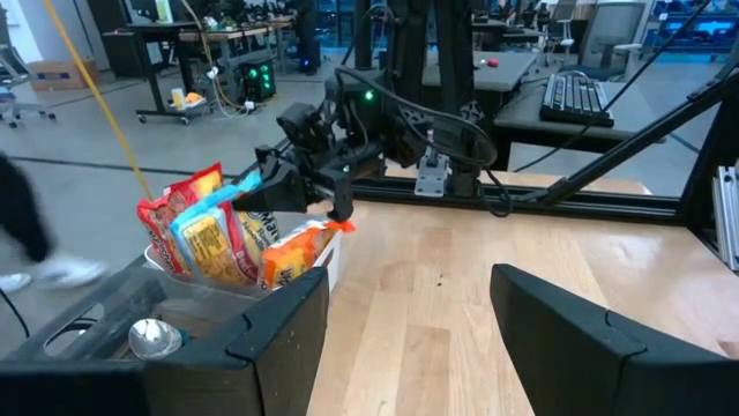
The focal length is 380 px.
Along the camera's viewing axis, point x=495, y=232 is 586 millimetres out.
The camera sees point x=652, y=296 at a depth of 457 millimetres.
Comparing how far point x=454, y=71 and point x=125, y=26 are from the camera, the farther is point x=125, y=26.
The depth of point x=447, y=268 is 509 millimetres.
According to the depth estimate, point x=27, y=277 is 1860 millimetres from the camera.
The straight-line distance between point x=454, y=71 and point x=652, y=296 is 388 millimetres.
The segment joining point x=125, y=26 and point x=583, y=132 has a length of 4770 millimetres.
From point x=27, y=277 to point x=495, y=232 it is 2332 millimetres.
